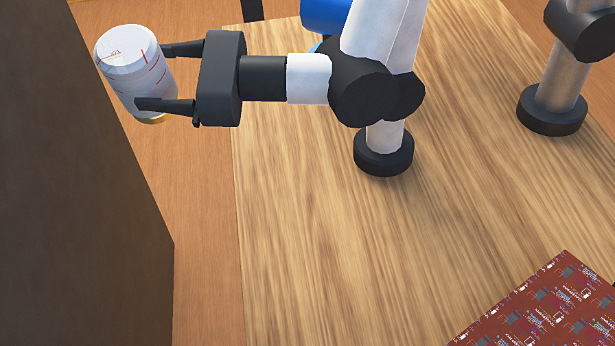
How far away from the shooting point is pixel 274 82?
532 mm

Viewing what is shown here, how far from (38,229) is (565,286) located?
722 millimetres

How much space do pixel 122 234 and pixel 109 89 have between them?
1.274 m

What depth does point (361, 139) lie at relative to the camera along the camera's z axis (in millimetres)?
789

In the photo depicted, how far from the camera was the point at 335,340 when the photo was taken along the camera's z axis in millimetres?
612

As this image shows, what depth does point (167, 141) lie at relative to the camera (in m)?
1.980

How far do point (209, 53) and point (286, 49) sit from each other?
0.497 meters

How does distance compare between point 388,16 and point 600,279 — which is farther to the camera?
point 600,279

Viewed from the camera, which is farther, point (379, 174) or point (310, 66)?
point (379, 174)

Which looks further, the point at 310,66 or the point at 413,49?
the point at 413,49

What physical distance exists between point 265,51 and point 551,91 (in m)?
0.532

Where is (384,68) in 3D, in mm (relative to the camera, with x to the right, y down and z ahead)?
(78, -106, 515)

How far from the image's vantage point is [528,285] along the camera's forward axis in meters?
0.608

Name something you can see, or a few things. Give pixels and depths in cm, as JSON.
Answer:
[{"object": "jar", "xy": [136, 68], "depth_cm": 50.8}]

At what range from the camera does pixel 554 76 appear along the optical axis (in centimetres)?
76.5

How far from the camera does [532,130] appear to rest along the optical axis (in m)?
0.822

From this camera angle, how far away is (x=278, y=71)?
1.740 feet

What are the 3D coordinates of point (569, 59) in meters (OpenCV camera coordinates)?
(0.378, -0.164, 0.733)
